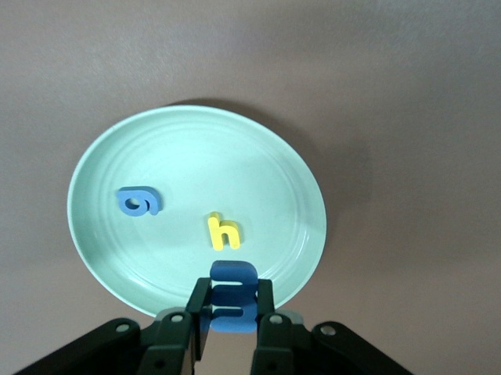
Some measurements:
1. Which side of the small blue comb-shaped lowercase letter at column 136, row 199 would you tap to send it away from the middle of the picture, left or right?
right
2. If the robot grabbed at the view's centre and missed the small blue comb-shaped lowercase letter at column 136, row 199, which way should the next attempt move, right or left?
left
